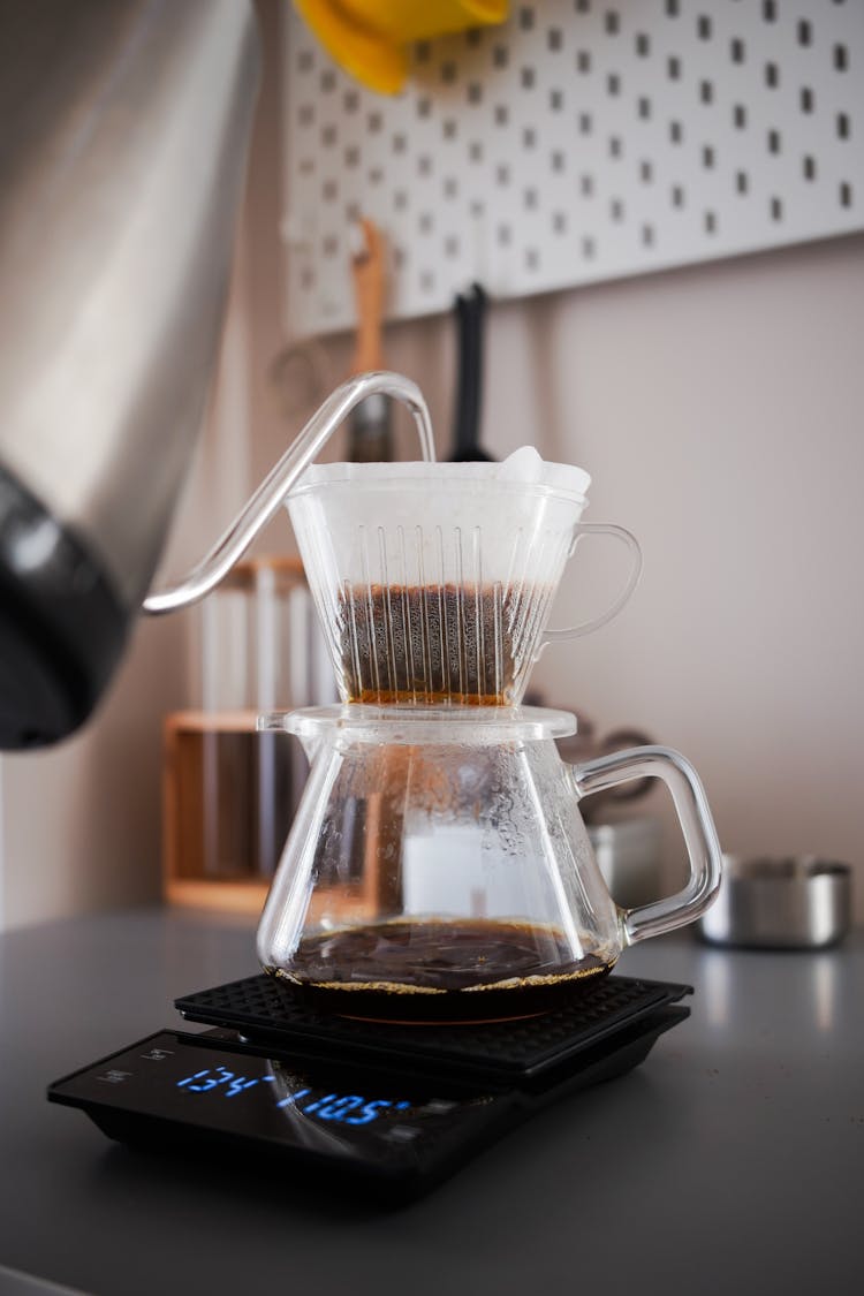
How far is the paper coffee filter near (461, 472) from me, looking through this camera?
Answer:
540 mm
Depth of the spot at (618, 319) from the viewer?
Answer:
965 mm
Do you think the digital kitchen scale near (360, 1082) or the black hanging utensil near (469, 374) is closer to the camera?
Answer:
the digital kitchen scale
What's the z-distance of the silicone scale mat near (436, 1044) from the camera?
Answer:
506 mm
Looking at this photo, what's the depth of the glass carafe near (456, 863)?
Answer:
556 mm
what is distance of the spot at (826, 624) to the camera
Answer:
899 mm
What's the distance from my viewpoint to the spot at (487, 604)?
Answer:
550 mm
